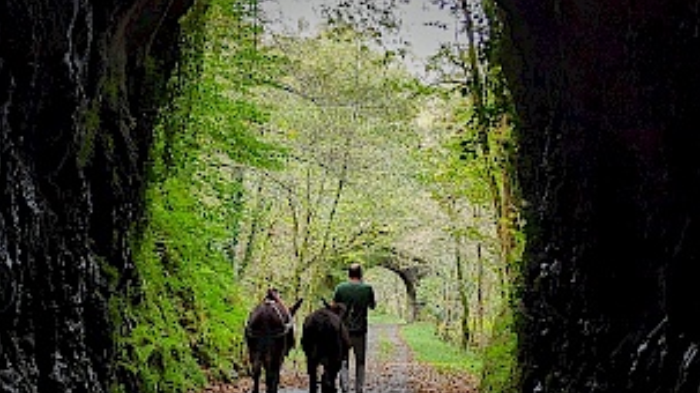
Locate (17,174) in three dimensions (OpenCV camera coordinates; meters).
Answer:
(-3.43, -0.23, 10.53)

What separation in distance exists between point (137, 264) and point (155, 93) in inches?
115

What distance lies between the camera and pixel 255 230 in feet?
91.1

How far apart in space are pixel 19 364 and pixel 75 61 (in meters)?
3.76

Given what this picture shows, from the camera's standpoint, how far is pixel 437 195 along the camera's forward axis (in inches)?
981

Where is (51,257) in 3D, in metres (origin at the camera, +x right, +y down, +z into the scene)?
(-3.37, 0.69, 11.54)

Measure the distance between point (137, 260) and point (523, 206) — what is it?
5848 mm

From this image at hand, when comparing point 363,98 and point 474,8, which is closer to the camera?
point 474,8

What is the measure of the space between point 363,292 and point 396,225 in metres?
17.0

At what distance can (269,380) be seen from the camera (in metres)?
14.8

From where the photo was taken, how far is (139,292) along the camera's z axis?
605 inches

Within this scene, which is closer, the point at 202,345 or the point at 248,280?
the point at 202,345

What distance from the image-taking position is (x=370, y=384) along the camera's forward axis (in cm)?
2160

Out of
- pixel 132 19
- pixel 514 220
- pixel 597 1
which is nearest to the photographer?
pixel 597 1

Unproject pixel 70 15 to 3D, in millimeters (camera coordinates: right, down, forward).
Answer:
(-3109, -2016, 11413)

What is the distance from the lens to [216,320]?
19.6 meters

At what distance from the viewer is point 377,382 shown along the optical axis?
22.2 metres

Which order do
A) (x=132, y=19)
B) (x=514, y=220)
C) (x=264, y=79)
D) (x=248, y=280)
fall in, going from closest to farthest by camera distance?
(x=132, y=19) → (x=514, y=220) → (x=264, y=79) → (x=248, y=280)

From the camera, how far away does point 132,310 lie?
14.9 m

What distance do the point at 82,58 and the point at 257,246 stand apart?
16.7 meters

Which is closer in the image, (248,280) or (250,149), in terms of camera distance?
(250,149)

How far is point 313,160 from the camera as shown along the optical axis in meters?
29.6

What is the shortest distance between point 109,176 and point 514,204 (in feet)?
21.9
